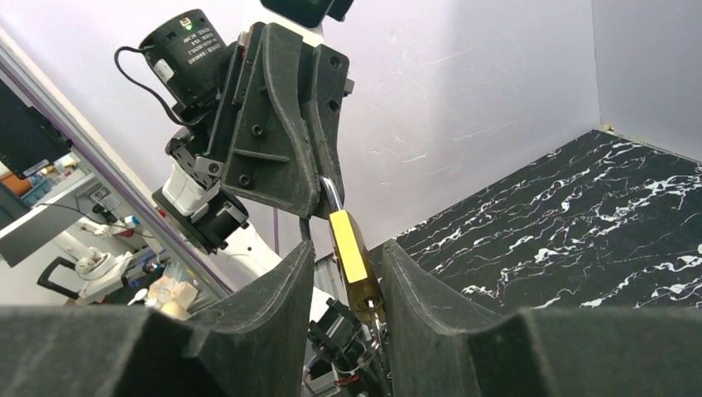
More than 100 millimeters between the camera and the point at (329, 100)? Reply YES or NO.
YES.
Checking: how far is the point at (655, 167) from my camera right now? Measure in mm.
706 millimeters.
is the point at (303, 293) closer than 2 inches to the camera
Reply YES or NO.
NO.
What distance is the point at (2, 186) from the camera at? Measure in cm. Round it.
234 centimeters.
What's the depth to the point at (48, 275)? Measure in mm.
1478 millimeters.
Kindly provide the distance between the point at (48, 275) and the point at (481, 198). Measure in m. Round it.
1.72 meters.
